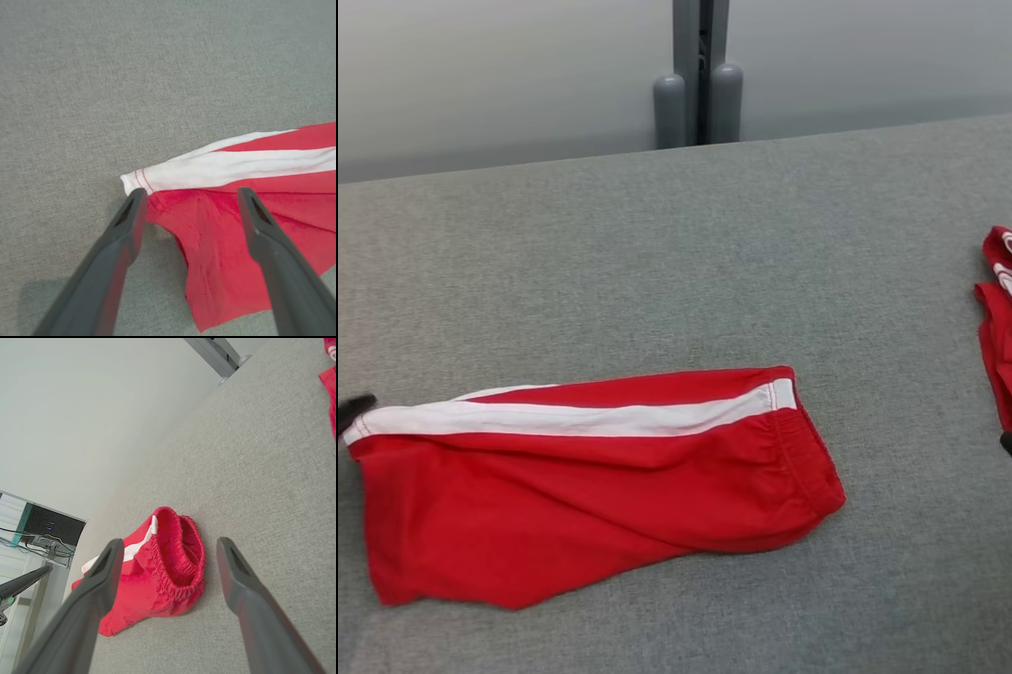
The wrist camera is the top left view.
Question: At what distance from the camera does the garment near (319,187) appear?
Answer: 19.5 centimetres

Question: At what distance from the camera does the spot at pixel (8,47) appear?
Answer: 20.2 centimetres

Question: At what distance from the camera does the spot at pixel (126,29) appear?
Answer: 22.3 centimetres

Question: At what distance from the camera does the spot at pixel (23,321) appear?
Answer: 16.2 centimetres

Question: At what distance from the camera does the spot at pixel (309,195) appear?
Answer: 20.1 centimetres

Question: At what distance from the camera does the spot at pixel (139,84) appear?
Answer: 21.0 centimetres

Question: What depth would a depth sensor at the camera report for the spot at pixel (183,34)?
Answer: 23.2 centimetres

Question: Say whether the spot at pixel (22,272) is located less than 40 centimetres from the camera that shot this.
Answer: yep

